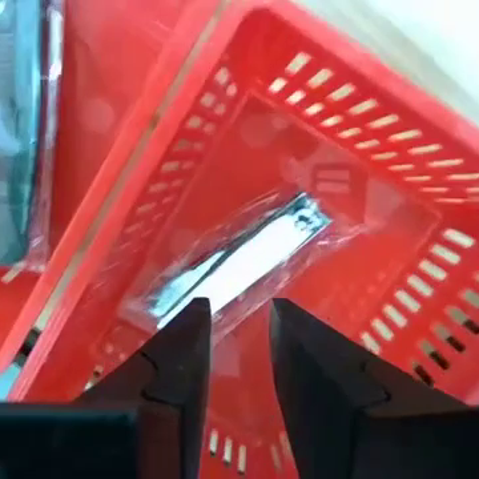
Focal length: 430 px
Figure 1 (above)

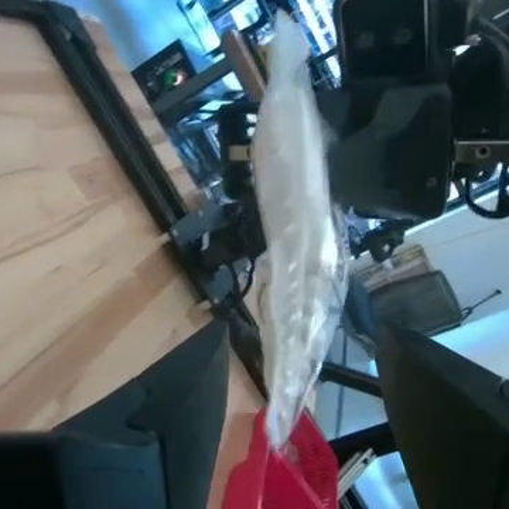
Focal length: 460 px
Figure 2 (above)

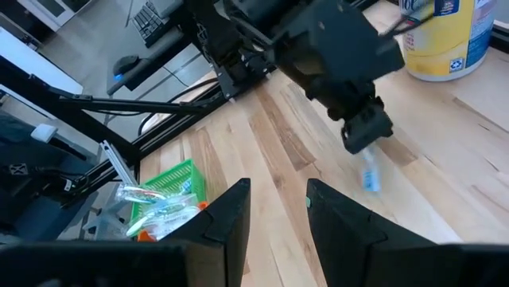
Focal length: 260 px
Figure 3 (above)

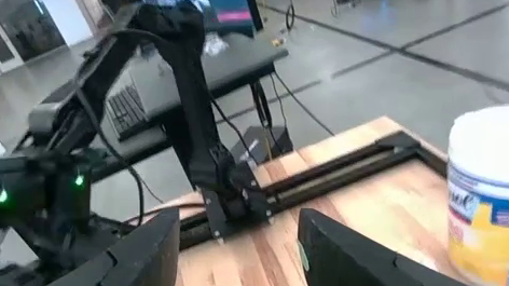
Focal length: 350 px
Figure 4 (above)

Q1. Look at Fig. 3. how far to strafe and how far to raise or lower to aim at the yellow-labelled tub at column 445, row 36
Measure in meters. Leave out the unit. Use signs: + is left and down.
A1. [-0.24, -0.07]

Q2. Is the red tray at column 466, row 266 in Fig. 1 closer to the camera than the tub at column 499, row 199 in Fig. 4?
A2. yes

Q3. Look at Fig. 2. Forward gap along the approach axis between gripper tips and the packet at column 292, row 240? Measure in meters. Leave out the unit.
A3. 0.03

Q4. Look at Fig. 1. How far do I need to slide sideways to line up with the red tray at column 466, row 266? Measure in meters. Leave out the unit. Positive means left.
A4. -0.08

